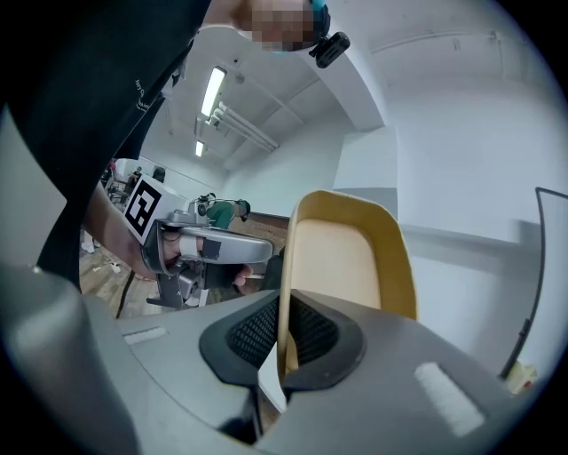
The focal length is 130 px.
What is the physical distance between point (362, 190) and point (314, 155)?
3.532 feet

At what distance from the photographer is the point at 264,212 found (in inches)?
78.55

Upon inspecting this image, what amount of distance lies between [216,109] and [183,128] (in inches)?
77.24

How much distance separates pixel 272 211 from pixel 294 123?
5.748 ft

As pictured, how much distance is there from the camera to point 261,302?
81 millimetres

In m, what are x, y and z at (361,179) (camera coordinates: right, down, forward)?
(0.476, -0.270, 0.743)

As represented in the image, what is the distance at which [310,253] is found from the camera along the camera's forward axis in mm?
152

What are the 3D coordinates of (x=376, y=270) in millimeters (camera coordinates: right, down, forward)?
(121, 62, 151)

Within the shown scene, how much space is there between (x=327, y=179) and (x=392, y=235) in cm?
126.1

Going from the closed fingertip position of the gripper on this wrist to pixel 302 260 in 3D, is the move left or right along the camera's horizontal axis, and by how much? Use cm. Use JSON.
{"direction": "right", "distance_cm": 2.6}

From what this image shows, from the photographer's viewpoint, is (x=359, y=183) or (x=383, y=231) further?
(x=359, y=183)

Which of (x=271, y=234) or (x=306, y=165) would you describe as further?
(x=271, y=234)

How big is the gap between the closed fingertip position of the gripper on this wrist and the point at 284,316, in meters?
0.026

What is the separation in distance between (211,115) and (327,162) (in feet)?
8.079

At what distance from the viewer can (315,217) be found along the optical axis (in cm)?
16.8

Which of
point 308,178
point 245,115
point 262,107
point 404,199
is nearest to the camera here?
point 404,199

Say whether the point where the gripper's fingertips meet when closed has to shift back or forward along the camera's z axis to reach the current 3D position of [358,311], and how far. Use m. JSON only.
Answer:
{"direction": "back", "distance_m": 0.045}

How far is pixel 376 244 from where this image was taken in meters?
0.158

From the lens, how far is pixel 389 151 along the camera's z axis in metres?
0.640

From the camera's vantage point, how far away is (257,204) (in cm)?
228.3

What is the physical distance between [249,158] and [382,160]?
155.16 inches

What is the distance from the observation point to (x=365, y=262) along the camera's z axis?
15.2 cm

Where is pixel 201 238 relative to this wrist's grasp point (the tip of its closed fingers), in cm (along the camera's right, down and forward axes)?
(-7.3, -3.9, 0.8)

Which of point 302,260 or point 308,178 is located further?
point 308,178

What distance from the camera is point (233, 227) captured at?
335.0 cm

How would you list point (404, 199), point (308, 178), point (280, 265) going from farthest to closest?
point (308, 178) > point (280, 265) > point (404, 199)

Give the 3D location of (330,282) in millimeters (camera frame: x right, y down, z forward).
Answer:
(52, 67, 142)
